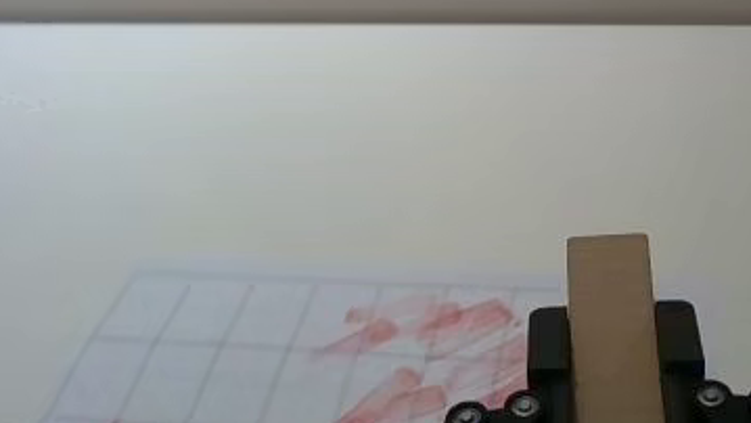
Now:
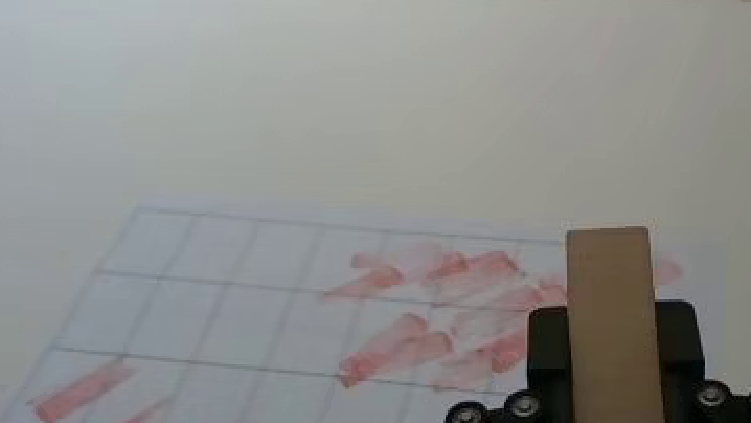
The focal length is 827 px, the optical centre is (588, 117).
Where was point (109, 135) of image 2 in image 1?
[105, 200]
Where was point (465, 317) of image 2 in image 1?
[460, 369]
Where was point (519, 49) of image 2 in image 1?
[509, 93]
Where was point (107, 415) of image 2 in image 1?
out of view
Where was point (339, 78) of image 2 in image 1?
[331, 132]
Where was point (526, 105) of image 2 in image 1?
[516, 149]
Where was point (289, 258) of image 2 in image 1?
[282, 316]
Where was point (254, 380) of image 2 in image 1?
out of view
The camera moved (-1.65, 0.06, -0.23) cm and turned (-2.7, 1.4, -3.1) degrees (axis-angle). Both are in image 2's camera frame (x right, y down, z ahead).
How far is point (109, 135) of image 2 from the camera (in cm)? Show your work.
Same point in image 1: (105, 200)
Lens distortion: small
With the camera's turn undone = (105, 200) rotated by (2.7, -1.4, 3.1) degrees = (76, 135)
Parallax in x = 76 - 109 = -33 px
Pixels from centre = 76 - 588 = -512 px
Depth = (focal length · move right - pixels from centre · move ahead) / parallax = (827 · (-1.65) - (-512) · (-0.23)) / (-33) = (-1364.55 - 117.76) / (-33) = -1482.31 / (-33) = 44.9 cm
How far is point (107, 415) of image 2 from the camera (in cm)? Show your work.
Same point in image 1: out of view, so can't triangulate
Depth ≈ 33.7 cm
